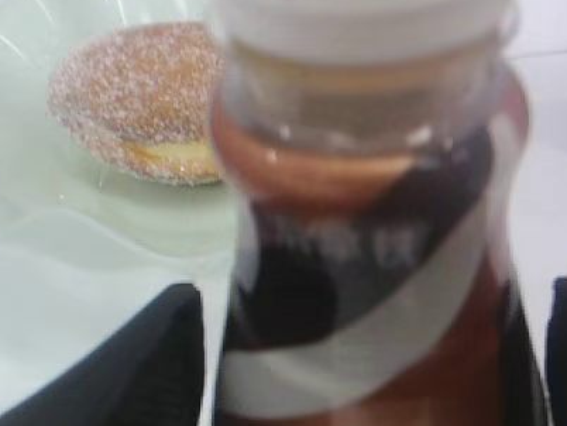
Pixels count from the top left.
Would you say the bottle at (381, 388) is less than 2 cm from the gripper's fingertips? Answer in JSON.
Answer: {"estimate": false}
